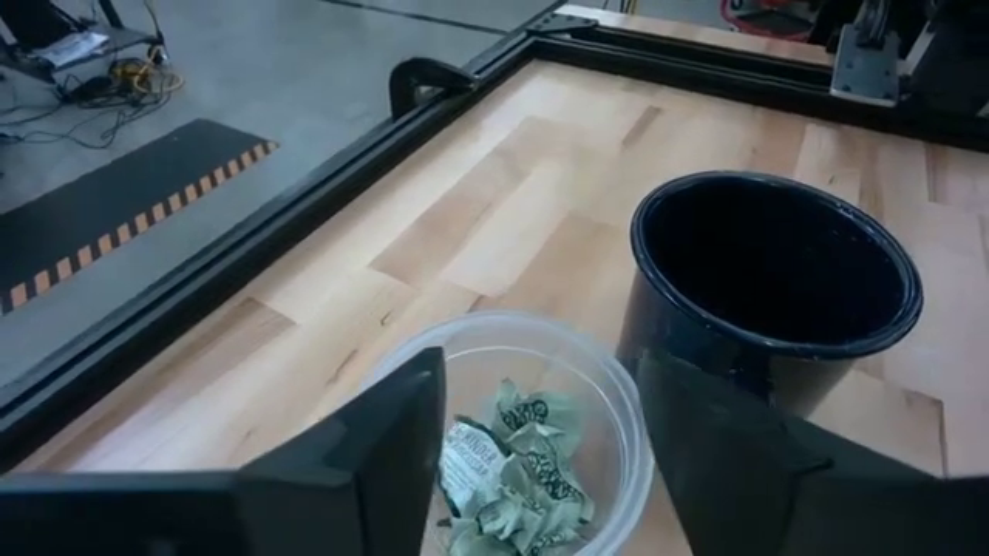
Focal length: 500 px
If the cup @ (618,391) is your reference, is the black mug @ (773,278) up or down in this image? up
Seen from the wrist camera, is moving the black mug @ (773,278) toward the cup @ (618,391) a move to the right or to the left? left
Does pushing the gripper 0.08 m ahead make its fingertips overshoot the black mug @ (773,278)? No
